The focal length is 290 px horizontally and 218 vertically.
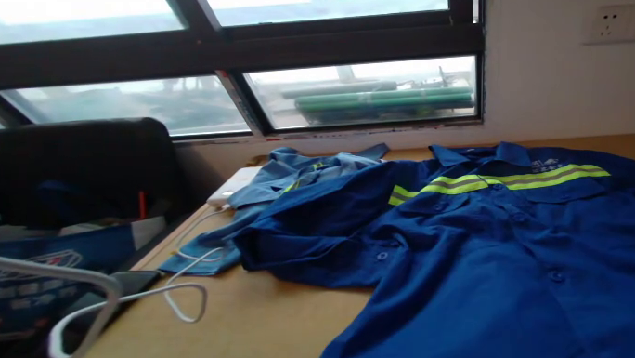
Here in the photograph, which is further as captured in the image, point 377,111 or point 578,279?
point 377,111

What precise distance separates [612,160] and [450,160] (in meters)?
0.345

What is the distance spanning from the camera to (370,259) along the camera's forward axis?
0.444 m

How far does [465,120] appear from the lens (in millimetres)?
660

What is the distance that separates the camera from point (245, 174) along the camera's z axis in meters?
0.792

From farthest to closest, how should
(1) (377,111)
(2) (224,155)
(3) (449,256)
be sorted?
(2) (224,155) > (1) (377,111) > (3) (449,256)

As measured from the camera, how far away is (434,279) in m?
0.355

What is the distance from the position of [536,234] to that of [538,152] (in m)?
0.310

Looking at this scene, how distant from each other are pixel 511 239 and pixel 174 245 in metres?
0.557

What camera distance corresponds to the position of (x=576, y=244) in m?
0.303

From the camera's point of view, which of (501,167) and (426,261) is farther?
(501,167)

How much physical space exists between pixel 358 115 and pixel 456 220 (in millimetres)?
499

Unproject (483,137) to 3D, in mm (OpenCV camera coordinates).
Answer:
(397, -131, 635)

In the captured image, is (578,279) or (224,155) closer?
(578,279)

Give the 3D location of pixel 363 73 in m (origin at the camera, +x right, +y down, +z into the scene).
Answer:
(0.179, -0.618, 1.259)

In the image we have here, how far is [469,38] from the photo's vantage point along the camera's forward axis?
1.679ft

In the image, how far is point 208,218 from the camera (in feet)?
2.185

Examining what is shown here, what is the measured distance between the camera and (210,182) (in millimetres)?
943

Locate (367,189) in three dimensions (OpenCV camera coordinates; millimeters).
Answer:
(83, 26, 518)

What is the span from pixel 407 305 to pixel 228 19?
2.551 ft

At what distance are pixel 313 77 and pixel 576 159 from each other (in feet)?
3.911

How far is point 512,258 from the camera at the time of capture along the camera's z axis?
330 millimetres

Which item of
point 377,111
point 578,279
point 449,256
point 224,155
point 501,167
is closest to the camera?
point 578,279
